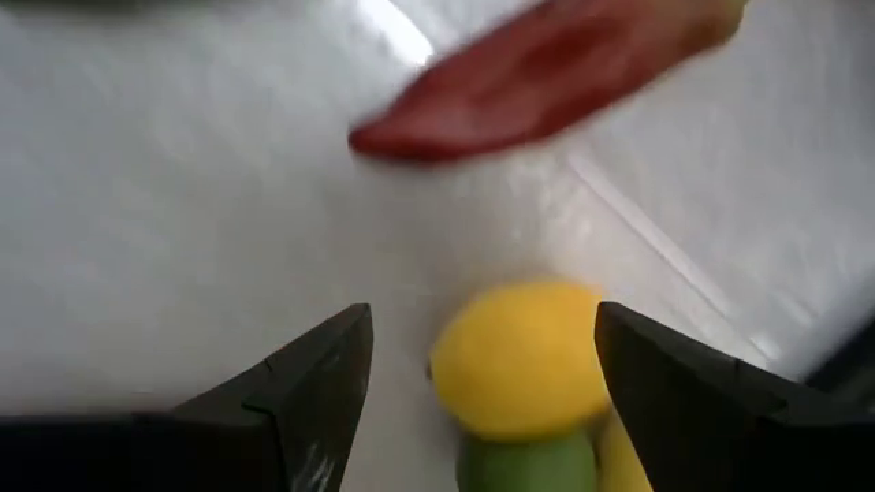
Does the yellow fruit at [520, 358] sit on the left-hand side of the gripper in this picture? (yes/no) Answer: no
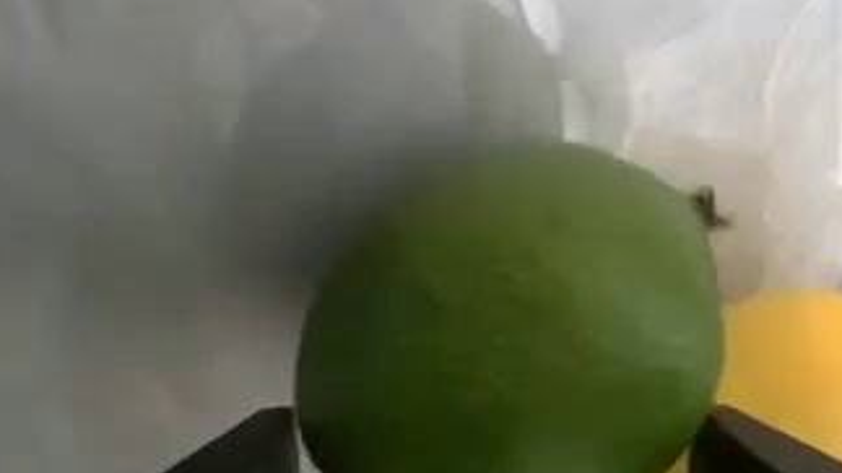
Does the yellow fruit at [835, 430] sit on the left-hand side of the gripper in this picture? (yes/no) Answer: no
